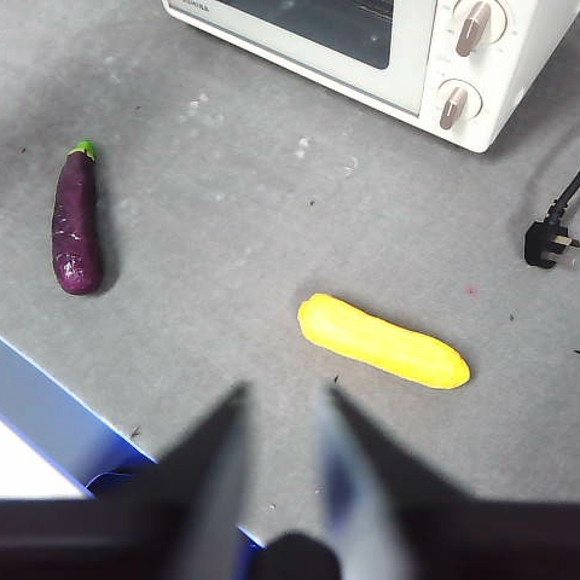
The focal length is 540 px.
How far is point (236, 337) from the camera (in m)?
0.448
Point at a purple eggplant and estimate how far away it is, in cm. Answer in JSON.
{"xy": [76, 254], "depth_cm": 45.4}
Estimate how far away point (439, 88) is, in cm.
42.5
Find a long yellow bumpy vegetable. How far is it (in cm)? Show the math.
Location: (334, 325)
Edges: (298, 310), (467, 379)
Size in the image = √((467 − 298)² + (379 − 310)²) = 183 px
Real size ≈ 13.4 cm
Depth = focal length × real size ÷ size in the image = 540 × 13.4 ÷ 183 = 39.5 cm
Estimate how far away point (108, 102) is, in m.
0.564
